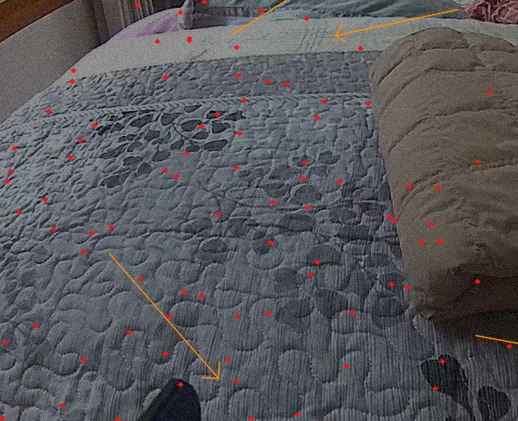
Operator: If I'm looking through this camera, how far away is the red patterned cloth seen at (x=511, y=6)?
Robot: Approximately 1529 mm.
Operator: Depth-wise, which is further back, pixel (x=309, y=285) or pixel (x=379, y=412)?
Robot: Pixel (x=309, y=285), by depth.
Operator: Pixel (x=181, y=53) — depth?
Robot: 802 mm.
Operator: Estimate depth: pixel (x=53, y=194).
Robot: Its depth is about 505 mm.
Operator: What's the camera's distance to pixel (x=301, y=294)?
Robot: Somewhere near 328 mm.
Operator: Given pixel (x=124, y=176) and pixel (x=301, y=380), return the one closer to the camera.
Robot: I'd say pixel (x=301, y=380).
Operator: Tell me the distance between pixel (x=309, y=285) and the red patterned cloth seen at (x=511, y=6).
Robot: About 1705 mm, straight-line.
